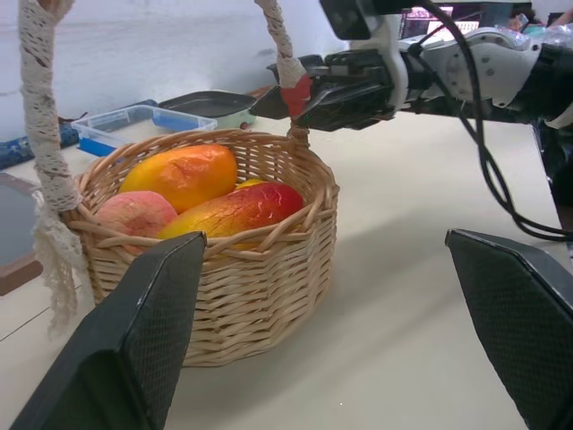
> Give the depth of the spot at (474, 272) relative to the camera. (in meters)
Roughly 0.087 m from the viewpoint.
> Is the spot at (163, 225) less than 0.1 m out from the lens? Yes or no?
no
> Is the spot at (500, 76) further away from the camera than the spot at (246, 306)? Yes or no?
yes
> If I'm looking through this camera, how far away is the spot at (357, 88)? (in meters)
The spot at (357, 88) sits about 0.253 m away.
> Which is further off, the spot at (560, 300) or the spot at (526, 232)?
The spot at (526, 232) is deeper.
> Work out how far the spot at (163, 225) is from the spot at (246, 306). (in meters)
Best guess: 0.077 m.
